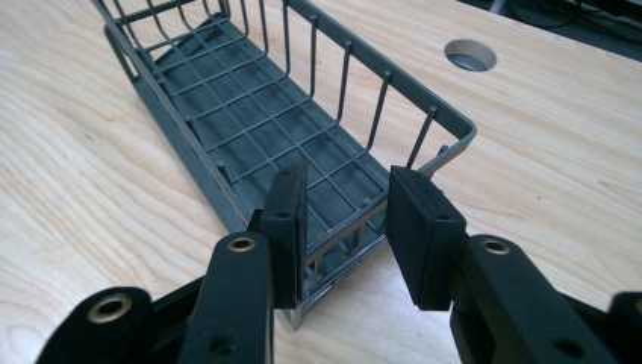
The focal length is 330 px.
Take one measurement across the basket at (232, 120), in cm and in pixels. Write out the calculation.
Physical size ≈ 14.0 cm
Opposite edges: (188, 168), (368, 46)
Apparent size = √((368 − 188)² + (168 − 46)²) = 217 px
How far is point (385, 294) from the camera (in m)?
0.192
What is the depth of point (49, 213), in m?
0.214
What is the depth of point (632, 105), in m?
0.283
